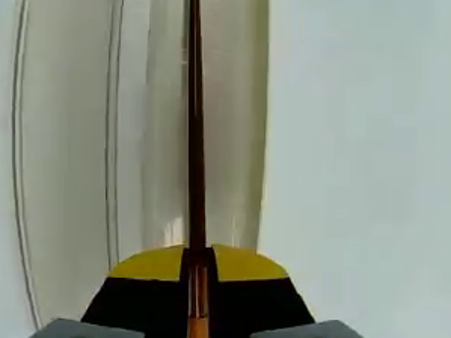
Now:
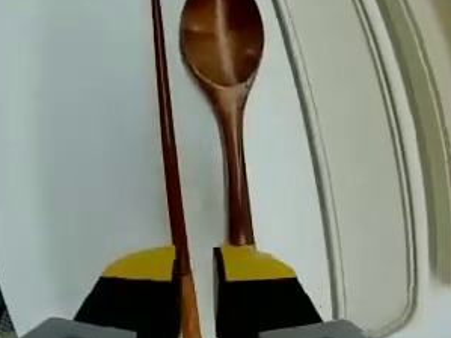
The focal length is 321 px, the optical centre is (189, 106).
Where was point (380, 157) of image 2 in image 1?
[86, 207]
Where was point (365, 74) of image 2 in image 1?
[91, 116]
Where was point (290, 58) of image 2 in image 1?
[16, 82]
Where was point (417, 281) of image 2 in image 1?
out of view
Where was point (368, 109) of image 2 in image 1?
[82, 154]
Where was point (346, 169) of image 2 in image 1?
[43, 205]
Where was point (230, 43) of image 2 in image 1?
out of view
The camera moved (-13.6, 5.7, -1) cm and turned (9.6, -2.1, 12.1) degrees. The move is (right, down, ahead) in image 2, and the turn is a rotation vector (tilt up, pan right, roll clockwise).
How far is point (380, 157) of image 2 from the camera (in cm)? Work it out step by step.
In image 1: (86, 207)
Lens distortion: too large to triangulate
Estimated depth ≈ 15.0 cm
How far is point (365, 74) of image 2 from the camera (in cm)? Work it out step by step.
In image 1: (91, 116)
Lens distortion: too large to triangulate
Estimated depth ≈ 15.9 cm
